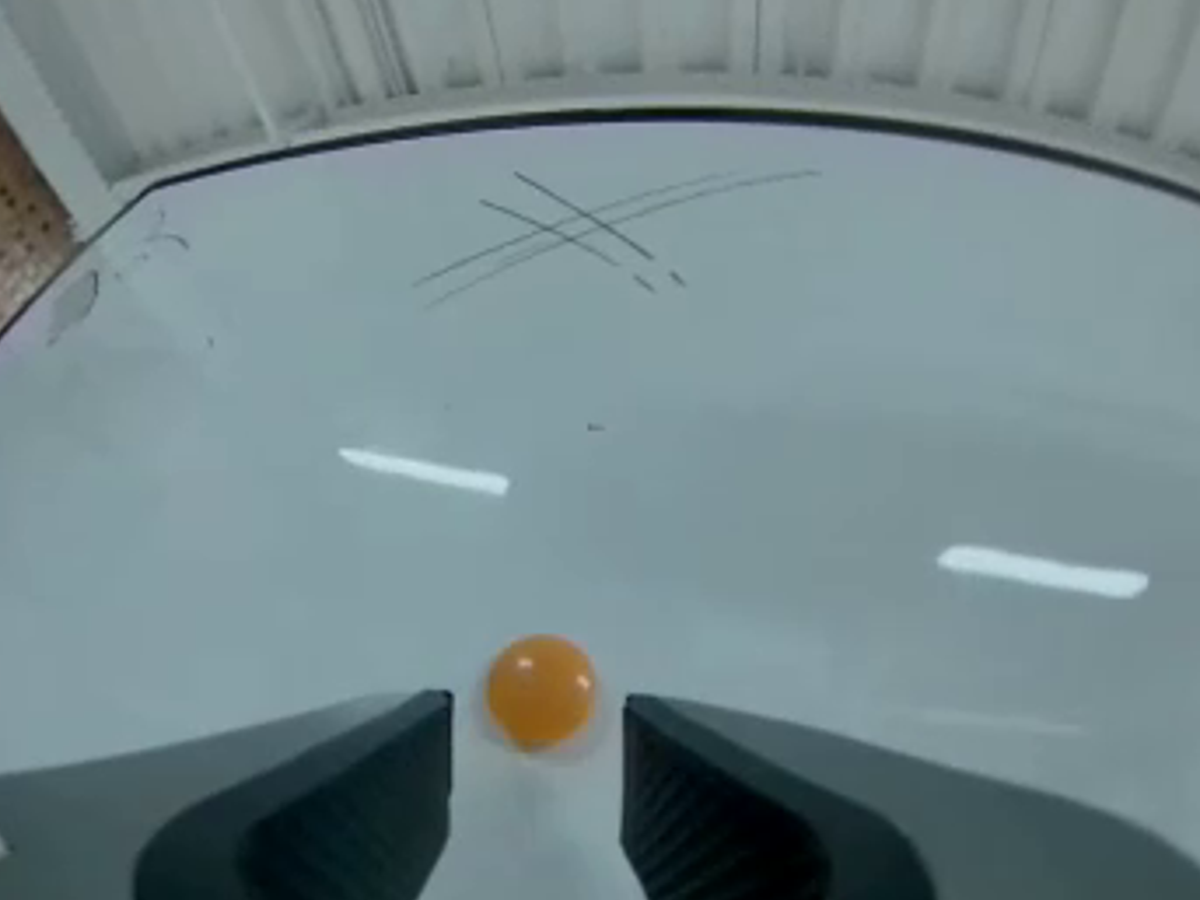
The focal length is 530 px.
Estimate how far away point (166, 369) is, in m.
0.283
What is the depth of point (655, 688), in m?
0.132
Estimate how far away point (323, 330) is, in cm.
26.6
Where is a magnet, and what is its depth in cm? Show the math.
Position in the image: (540, 695)
Edges: (540, 635), (540, 751)
Apparent span = 751 - 635 = 116 px
Real span ≈ 3.1 cm
Depth = focal length · real span / apparent span = 530 · 3.1 / 116 = 14.2 cm
